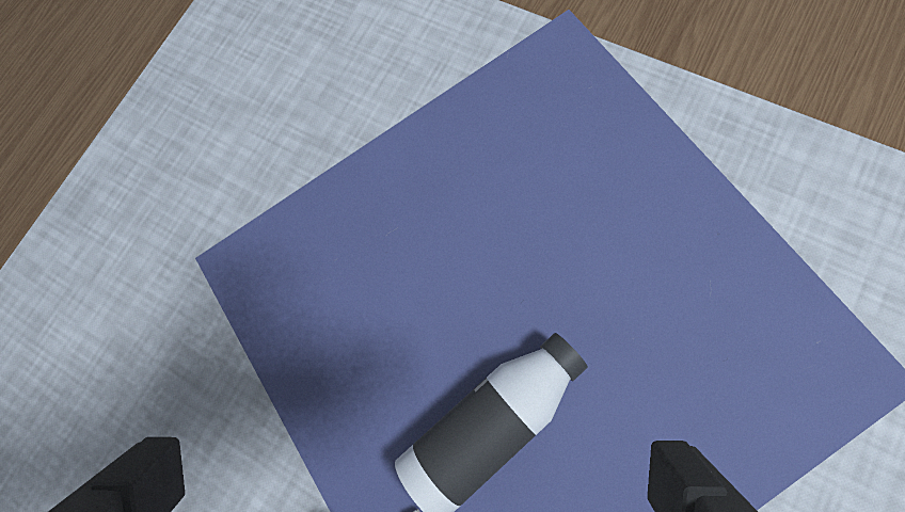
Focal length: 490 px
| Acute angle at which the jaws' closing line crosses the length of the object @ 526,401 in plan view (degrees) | 42 degrees |
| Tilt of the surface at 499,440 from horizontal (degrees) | 24 degrees |
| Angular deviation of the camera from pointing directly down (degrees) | 15 degrees |
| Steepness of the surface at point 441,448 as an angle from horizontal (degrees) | 26 degrees |
